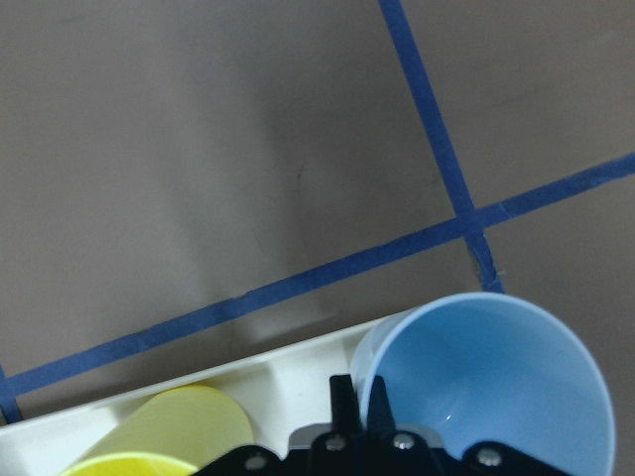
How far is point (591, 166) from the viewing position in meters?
0.230

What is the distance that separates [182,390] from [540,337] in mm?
153

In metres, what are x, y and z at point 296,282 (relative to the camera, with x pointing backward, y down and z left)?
(-0.225, 0.021, 0.012)

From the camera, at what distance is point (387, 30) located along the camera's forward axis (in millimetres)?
221

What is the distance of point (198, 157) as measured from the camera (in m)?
0.219

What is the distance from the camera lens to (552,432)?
16.6 centimetres

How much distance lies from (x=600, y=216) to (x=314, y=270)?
14.7cm

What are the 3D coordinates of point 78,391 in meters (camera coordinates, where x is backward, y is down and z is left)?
(-0.221, 0.073, 0.116)

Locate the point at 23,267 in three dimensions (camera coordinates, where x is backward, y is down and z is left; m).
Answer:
(-0.217, 0.013, 0.141)

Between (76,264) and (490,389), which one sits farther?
(76,264)

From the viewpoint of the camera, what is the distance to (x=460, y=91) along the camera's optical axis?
22.4 cm

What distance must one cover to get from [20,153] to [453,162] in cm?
20.6

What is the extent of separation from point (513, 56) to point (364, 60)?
73 millimetres

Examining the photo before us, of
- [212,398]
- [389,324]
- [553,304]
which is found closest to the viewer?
[389,324]

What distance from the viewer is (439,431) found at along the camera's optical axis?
0.690 feet

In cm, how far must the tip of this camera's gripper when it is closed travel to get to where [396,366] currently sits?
6.0

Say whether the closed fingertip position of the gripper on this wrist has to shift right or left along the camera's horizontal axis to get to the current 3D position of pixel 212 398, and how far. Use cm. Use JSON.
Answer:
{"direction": "left", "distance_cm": 6.1}

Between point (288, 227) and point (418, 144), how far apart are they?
75 mm

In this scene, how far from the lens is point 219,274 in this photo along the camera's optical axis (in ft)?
0.730

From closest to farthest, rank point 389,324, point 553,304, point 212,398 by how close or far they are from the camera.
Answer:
point 389,324 < point 212,398 < point 553,304

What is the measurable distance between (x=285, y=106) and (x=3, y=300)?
0.163 metres

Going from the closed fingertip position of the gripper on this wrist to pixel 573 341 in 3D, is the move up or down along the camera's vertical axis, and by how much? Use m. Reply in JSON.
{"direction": "up", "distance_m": 0.023}

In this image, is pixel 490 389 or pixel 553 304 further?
pixel 553 304

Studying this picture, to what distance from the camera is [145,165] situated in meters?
0.218

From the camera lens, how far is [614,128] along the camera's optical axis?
229 millimetres

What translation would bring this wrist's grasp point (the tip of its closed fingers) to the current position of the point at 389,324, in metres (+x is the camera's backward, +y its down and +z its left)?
(-0.021, -0.024, -0.015)

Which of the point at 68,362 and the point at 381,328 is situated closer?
the point at 381,328
